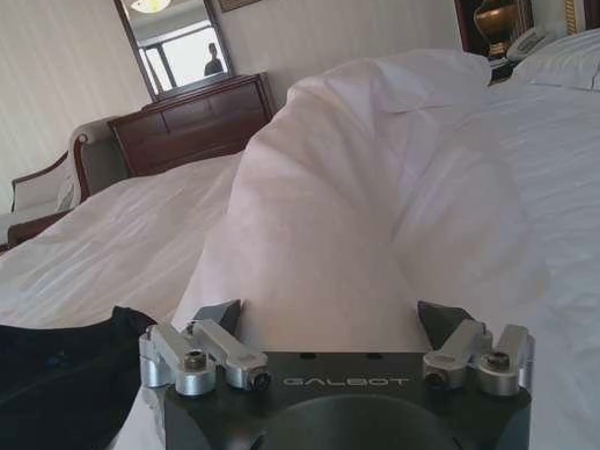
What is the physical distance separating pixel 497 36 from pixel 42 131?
3420mm

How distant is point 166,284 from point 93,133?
2.68 m

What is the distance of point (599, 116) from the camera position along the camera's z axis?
1005mm

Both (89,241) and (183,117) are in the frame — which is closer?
(89,241)

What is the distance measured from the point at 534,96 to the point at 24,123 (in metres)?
3.76

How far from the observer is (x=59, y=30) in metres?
3.42

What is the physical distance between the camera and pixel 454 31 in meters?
3.38

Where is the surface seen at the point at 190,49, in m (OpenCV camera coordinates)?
(-0.838, -1.346, 3.439)

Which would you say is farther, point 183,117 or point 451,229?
point 183,117

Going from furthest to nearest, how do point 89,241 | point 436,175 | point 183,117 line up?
point 183,117 > point 89,241 > point 436,175

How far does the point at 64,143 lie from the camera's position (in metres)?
3.71

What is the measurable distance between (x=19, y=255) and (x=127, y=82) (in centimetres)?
273.1

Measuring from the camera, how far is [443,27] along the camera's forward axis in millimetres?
3374

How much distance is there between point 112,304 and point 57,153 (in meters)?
3.52

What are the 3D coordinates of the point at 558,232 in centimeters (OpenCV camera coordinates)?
(34.8, 1.0, 60.0)

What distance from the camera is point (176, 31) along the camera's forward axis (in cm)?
339.5

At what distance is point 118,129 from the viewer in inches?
126.82

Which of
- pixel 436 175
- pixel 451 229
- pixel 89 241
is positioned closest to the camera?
pixel 451 229

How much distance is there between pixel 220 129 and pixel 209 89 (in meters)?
0.28

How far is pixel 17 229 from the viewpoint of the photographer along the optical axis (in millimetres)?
1958

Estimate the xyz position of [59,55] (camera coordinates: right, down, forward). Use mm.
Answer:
(-1859, -1314, 3476)

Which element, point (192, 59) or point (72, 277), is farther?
point (192, 59)

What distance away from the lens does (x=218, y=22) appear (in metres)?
3.38
